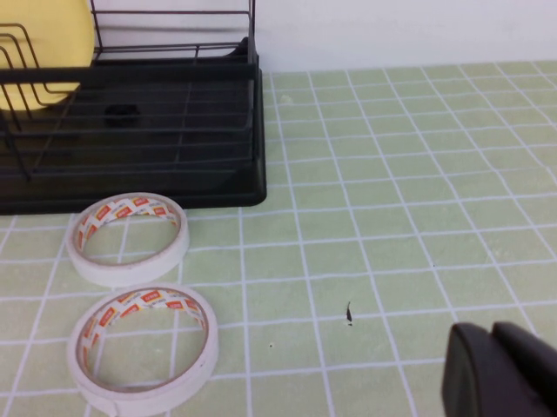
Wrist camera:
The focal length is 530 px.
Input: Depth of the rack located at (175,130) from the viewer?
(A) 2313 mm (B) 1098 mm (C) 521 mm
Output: (C) 521 mm
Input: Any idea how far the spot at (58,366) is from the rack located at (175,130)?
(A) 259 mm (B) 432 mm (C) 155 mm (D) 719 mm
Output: (A) 259 mm
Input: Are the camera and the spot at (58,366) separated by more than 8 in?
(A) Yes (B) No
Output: (A) Yes
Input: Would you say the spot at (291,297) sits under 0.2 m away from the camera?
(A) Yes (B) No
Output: (B) No
